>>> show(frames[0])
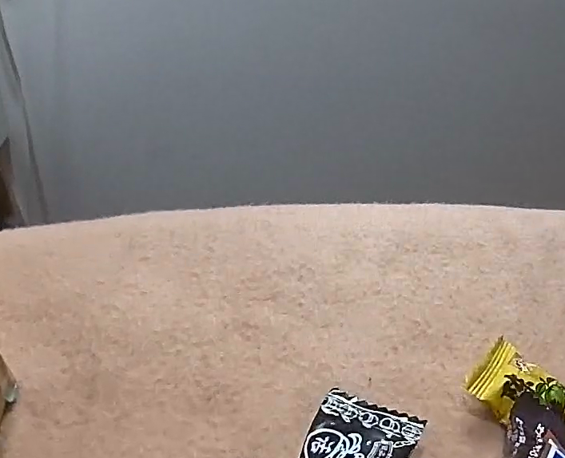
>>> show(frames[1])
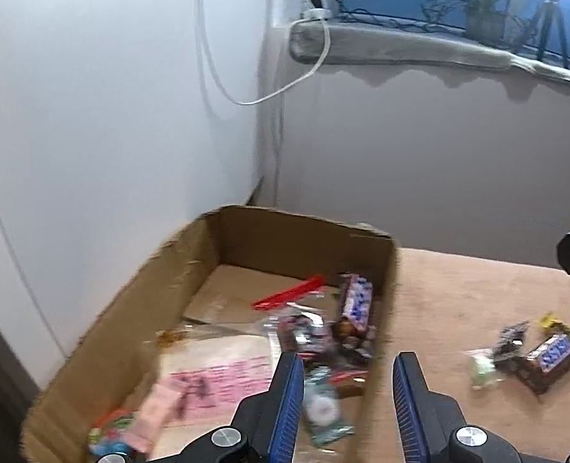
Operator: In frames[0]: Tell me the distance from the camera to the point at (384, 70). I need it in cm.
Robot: 59.1
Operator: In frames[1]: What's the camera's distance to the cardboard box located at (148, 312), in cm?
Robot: 27.0
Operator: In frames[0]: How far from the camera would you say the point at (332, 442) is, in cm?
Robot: 11.4
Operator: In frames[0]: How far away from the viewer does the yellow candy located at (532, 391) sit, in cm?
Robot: 12.4
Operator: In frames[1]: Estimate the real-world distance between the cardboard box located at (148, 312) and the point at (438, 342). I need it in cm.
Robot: 22.5
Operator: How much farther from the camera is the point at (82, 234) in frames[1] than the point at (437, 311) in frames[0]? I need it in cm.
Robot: 12.4
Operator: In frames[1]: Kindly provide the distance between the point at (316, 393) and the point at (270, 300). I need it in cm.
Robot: 7.9
